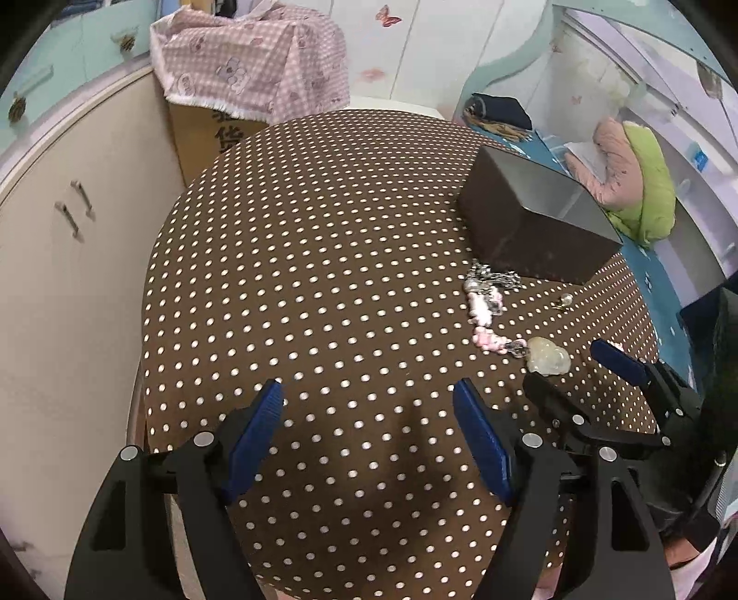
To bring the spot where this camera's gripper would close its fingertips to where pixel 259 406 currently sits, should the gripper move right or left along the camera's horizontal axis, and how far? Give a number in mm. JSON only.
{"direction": "left", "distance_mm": 39}

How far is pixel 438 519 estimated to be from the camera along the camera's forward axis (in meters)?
0.122

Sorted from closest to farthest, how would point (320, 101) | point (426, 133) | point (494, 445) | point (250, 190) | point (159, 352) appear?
point (494, 445)
point (159, 352)
point (250, 190)
point (426, 133)
point (320, 101)

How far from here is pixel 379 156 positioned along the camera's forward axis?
28.5 centimetres

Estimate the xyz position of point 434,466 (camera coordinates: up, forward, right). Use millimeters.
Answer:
(-86, 138, 35)

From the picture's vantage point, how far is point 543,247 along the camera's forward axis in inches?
7.56

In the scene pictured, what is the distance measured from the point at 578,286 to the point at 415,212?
0.613ft

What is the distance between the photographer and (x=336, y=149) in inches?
10.98

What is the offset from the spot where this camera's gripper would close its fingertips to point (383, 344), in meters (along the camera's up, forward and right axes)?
(0.014, 0.041, 0.008)

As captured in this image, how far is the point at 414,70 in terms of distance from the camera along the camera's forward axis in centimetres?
110.3

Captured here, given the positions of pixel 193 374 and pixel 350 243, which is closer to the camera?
pixel 193 374

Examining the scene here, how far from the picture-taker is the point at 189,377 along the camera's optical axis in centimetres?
13.7

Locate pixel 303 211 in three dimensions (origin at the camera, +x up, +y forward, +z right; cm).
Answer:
(8.0, 21.9, -5.5)

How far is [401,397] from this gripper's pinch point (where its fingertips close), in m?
0.035

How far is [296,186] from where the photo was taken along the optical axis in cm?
23.5

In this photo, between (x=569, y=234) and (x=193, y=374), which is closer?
(x=193, y=374)

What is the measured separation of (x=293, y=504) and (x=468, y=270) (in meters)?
0.200

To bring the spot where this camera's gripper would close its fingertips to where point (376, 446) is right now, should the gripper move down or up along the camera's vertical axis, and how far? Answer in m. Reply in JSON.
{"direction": "down", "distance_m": 0.038}

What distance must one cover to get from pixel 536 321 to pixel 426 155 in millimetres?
232

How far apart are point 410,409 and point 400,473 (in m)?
0.038

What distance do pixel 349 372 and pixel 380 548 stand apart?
102 millimetres

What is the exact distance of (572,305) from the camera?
222mm

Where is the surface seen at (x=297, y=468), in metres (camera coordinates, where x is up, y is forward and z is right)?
(-0.081, 0.126, -0.037)

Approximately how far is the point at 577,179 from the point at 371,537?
5.564 ft

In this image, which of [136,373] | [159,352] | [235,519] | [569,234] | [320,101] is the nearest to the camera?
[235,519]

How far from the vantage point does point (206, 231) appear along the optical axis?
193 millimetres

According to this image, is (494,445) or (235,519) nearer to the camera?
(494,445)
